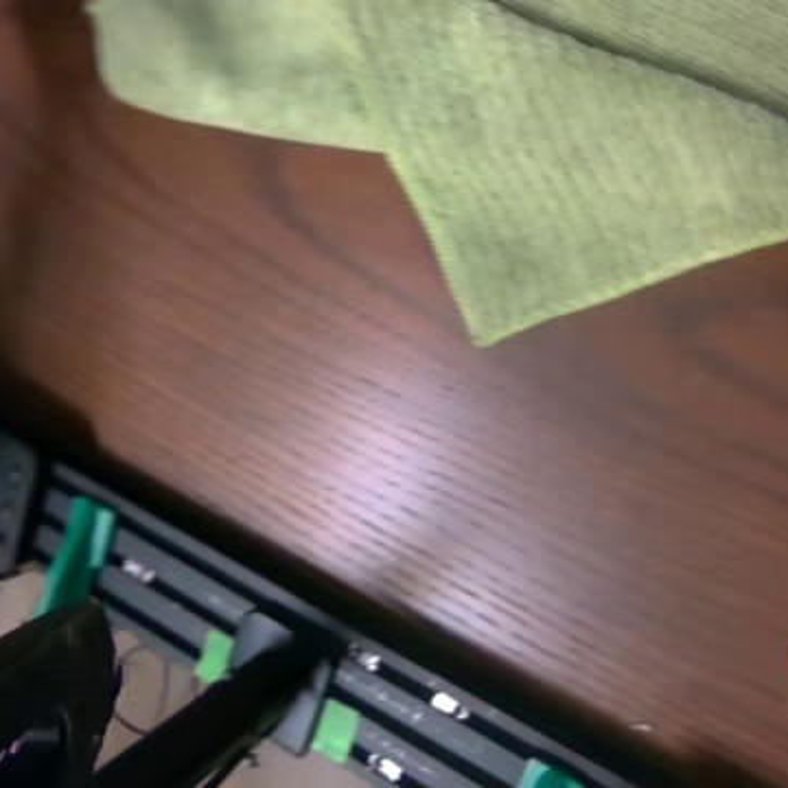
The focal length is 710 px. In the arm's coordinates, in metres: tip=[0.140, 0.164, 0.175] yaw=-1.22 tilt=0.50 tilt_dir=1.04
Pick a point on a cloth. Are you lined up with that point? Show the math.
Cloth: at (620, 138)
Going straight down, the gripper lands at: (612, 459)
Offset right in the picture ≈ 0.004 m
Offset up in the picture ≈ 0.115 m
Picture right, in the arm's axes = (cos(yaw), sin(yaw)) = (cos(-1.22), sin(-1.22)) = (0.344, -0.939)
Picture up, in the arm's axes = (-sin(yaw), cos(yaw)) = (0.939, 0.344)
Move = offset right × picture right + offset up × picture up = 0.004 × (0.344, -0.939) + 0.115 × (0.939, 0.344) = (0.109, 0.036) m
New position = tip + move = (0.140, 0.164) + (0.109, 0.036) = (0.249, 0.200) m
Distance to move = √(0.109² + 0.036²) = 0.115 m
Lined up (within 0.02 m)? 0.115 ≥ 0.02, so no
